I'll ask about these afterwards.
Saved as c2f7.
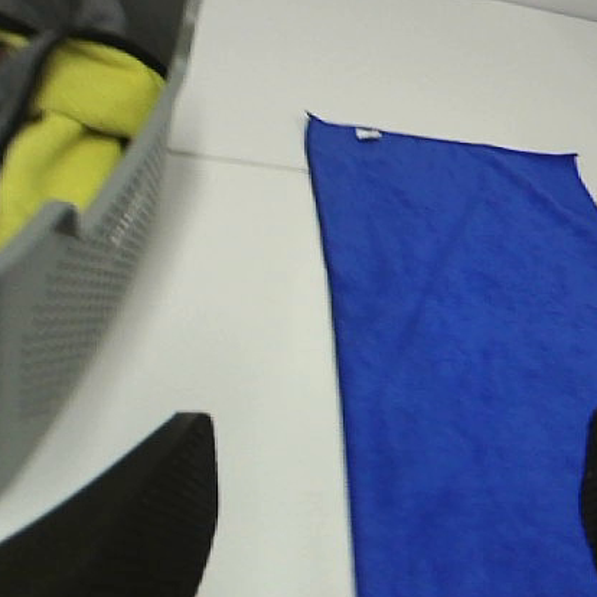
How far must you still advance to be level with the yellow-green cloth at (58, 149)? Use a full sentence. The forward distance from the fingertips along the gripper's pointing direction to the yellow-green cloth at (58, 149) is 0.332 metres.
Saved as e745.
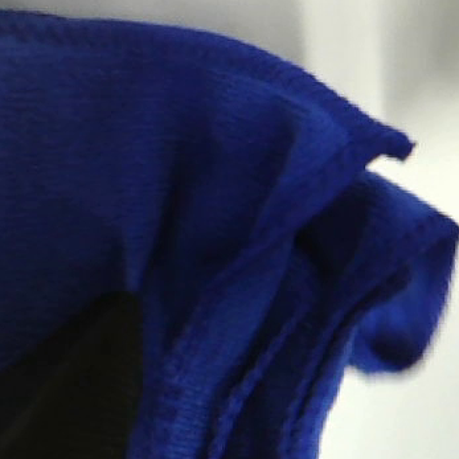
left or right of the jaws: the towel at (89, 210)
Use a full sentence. To line up with the towel at (89, 210), the gripper must shift left.
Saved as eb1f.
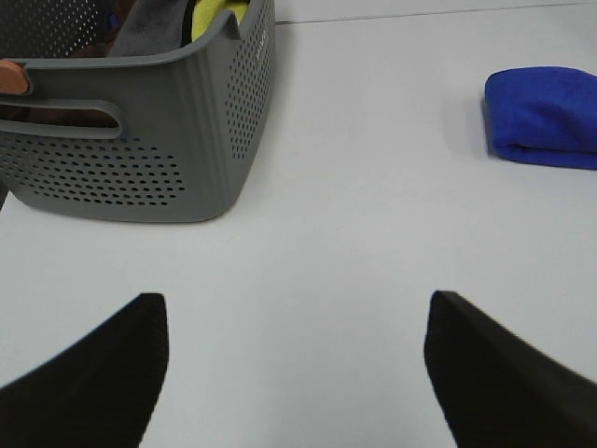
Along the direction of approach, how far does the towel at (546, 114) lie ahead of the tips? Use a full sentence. The fingertips would draw even with the towel at (546, 114) after a forward move of 0.360 metres.
